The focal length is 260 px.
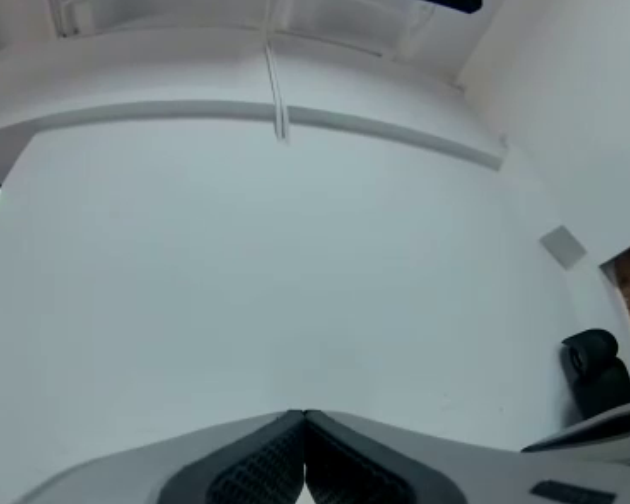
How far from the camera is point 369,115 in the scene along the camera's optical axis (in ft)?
3.67

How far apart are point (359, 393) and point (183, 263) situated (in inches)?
20.40

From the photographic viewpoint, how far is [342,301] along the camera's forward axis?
0.64 meters

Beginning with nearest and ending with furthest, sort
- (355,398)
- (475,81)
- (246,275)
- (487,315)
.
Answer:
(355,398) < (246,275) < (487,315) < (475,81)

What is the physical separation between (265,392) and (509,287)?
93.3 cm

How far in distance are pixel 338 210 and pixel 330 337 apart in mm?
401

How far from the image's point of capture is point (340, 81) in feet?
4.17

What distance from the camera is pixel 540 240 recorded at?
1099 millimetres

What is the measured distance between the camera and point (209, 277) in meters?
0.58

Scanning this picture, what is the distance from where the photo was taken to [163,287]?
1.771 feet

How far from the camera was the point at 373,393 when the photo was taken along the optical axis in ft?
1.73

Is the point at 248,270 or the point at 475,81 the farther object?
the point at 475,81

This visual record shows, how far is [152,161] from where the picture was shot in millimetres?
745

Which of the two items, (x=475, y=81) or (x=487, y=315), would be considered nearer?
(x=487, y=315)

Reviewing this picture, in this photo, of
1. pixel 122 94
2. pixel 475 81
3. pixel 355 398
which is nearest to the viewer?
pixel 355 398

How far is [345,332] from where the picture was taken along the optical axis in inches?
23.40

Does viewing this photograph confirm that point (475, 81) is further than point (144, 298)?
Yes

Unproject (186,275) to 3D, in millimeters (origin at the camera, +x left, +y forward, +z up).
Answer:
(305, 571, -52)

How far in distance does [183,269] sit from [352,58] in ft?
5.69

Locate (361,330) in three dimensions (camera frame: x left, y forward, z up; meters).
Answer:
(-0.115, 0.607, -0.191)

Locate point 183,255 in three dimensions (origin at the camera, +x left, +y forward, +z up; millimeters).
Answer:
(326, 597, -3)

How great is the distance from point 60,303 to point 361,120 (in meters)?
1.24

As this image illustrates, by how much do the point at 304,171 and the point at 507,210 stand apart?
103.8 centimetres
